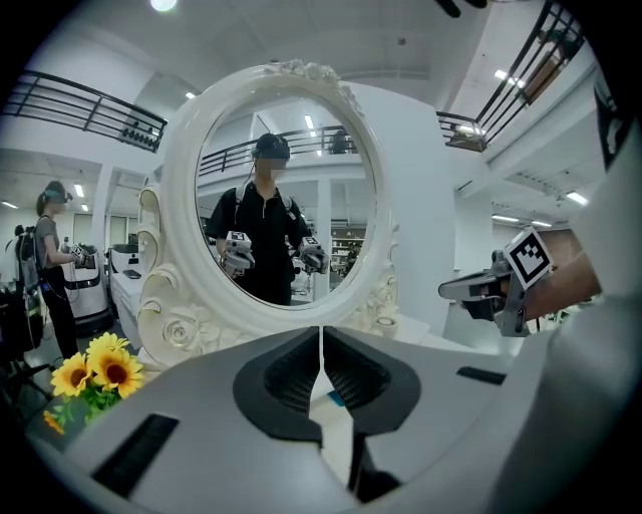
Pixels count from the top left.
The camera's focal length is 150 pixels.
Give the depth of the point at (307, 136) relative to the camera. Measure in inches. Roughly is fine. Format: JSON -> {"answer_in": 117}
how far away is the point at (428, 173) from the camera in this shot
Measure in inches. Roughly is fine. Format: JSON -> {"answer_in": 25}
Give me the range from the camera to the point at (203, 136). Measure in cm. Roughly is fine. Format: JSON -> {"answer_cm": 18}
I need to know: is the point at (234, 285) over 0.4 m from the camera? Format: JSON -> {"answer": false}
